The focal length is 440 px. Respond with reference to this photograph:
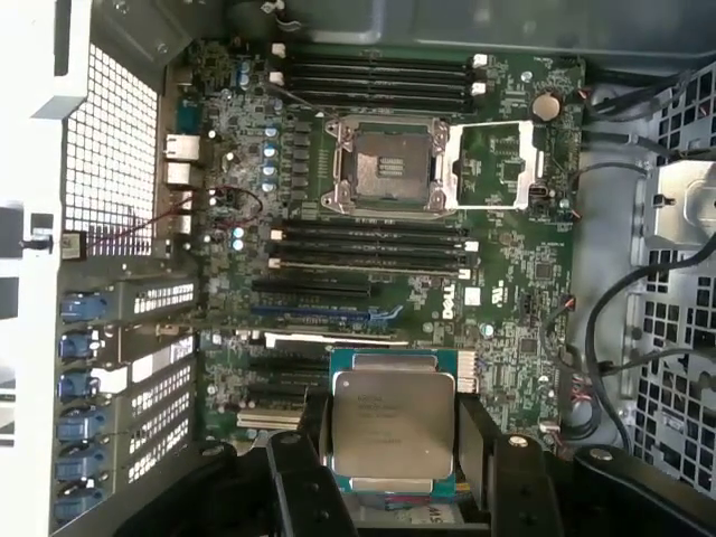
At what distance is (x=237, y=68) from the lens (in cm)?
33.5

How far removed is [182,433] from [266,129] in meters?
0.234

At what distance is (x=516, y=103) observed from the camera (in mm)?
334

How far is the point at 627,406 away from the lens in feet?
1.154

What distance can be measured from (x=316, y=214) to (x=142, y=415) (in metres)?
0.179

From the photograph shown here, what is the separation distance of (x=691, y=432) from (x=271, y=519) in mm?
306

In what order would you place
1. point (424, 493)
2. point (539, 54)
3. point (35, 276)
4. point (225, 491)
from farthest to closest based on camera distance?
1. point (539, 54)
2. point (35, 276)
3. point (424, 493)
4. point (225, 491)

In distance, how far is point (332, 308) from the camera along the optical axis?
0.342 meters

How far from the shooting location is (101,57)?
0.237 metres

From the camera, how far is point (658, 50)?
1.057 feet

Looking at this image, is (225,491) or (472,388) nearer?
(225,491)

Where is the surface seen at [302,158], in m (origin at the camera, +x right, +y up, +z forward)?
(-0.042, 0.087, 0.331)

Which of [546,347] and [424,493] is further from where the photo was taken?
[546,347]

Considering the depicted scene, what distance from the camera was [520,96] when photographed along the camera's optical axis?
0.334 metres

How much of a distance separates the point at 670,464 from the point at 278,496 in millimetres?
333

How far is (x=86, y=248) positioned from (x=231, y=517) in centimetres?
17.2

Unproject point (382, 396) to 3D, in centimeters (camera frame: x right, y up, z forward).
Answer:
(0.8, -4.3, 15.5)

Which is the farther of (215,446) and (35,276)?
(35,276)

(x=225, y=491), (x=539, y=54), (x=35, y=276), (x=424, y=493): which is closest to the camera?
(x=225, y=491)

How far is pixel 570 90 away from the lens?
334 millimetres

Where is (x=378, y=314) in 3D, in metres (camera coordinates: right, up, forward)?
(0.015, -0.031, 0.337)

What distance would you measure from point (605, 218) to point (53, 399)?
38.5cm

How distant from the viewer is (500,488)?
0.089m
